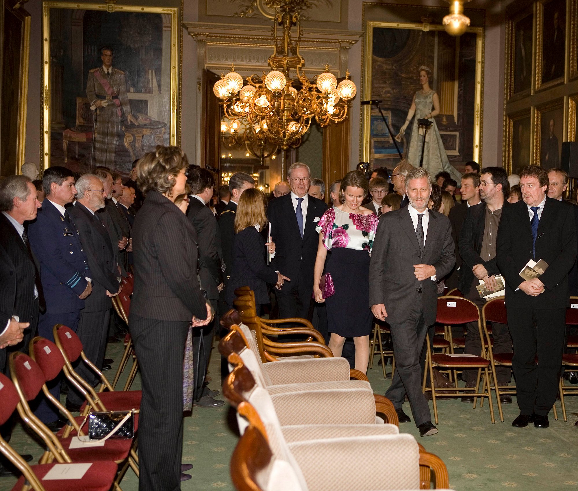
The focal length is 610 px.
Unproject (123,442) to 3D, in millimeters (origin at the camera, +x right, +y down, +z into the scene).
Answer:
(-798, 951, 2936)

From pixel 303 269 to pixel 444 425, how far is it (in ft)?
6.23

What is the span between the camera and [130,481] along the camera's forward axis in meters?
3.61

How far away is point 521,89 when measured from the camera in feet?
37.0

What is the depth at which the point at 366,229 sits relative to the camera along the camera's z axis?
4723 mm

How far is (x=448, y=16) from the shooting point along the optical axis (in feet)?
6.72

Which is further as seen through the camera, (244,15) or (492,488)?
(244,15)

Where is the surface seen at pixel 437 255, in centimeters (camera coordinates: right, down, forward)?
(106, 7, 437)

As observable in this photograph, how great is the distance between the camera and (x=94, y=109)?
36.9 ft

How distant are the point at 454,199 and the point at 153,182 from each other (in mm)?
5184

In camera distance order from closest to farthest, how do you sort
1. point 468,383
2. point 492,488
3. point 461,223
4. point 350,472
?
point 350,472, point 492,488, point 468,383, point 461,223

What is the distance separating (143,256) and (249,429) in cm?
165

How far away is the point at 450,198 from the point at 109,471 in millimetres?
4965

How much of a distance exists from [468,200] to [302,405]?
4.16m

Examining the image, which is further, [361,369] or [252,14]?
[252,14]

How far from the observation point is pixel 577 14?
934 cm

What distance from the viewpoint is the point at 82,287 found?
15.4 ft

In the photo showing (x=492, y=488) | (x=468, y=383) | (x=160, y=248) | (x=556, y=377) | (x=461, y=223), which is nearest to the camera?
(x=160, y=248)

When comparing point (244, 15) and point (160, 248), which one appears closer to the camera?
point (160, 248)

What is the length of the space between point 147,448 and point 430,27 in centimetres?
1089

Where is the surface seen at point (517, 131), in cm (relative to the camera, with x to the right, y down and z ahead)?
(429, -214, 1142)

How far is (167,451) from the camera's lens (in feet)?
9.67

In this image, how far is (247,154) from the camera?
658 inches
